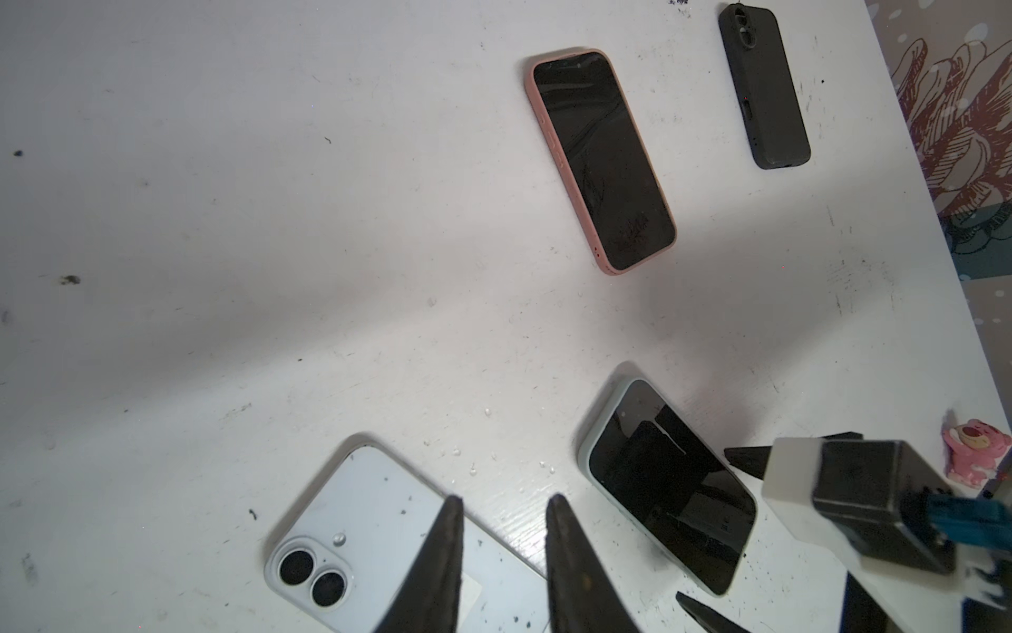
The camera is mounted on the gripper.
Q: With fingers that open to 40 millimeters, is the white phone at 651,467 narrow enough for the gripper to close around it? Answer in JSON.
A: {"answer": false}
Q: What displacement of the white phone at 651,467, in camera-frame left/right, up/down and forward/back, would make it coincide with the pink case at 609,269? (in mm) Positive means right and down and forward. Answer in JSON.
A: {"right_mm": -26, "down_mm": -124, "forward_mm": 8}
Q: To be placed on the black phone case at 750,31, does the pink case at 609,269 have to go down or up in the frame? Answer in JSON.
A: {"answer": "up"}
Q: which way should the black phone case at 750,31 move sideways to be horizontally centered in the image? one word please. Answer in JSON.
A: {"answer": "left"}
